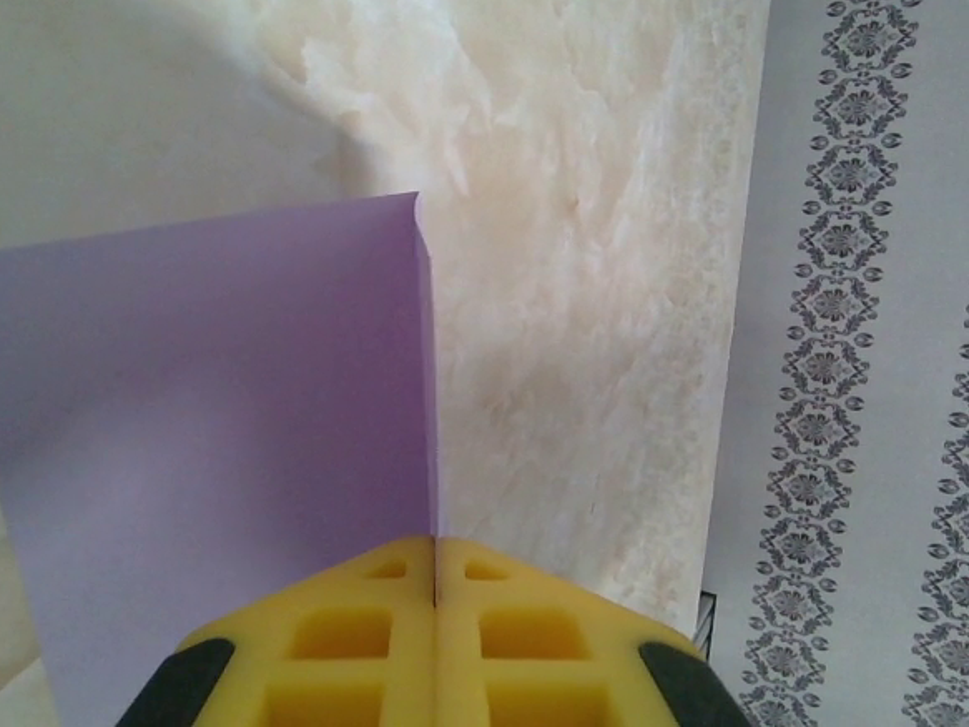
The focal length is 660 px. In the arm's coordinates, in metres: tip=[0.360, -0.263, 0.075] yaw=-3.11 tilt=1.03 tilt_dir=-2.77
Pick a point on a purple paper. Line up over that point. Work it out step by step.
Purple paper: pixel (201, 395)
Spot straight below the gripper: (182, 485)
Offset right in the picture ≈ 0.006 m
Offset up in the picture ≈ 0.017 m
Picture right, in the arm's axes = (cos(yaw), sin(yaw)) = (cos(-3.11), sin(-3.11)) = (-1.000, -0.032)
Picture up, in the arm's axes = (-sin(yaw), cos(yaw)) = (0.032, -1.000)
Move = offset right × picture right + offset up × picture up = 0.006 × (-1.000, -0.032) + 0.017 × (0.032, -1.000) = (-0.005, -0.017) m
New position = tip + move = (0.360, -0.263) + (-0.005, -0.017) = (0.355, -0.280) m
Distance to move = √((-0.005)² + (-0.017)²) = 0.018 m
Lined up to begin with (within 0.02 m)? 0.018 < 0.02, so yes
